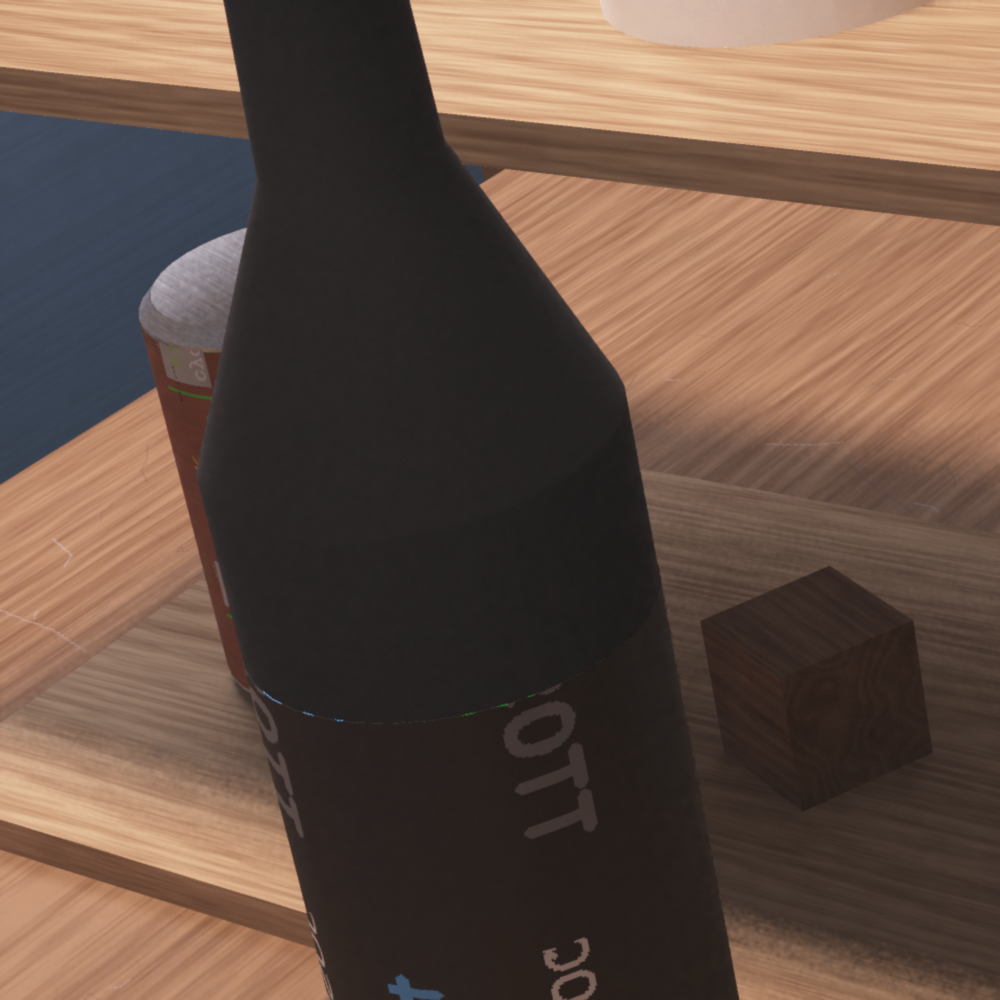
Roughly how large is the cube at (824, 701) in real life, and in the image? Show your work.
Real size ≈ 5.1 cm
Edge pixels: (776, 588), (860, 784)
Size in the image = √((860 − 776)² + (784 − 588)²) = 213 px
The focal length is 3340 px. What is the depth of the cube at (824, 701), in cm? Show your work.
Distance = focal length × real size ÷ size in the image = 3340 × 5.1 ÷ 213 = 80.0 cm
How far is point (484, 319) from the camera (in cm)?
54.9
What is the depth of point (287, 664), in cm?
56.9
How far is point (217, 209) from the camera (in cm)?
121.9
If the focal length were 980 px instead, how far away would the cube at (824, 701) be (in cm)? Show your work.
Distance = focal length × real size ÷ size in the image = 980 × 5.1 ÷ 213 = 23.5 cm
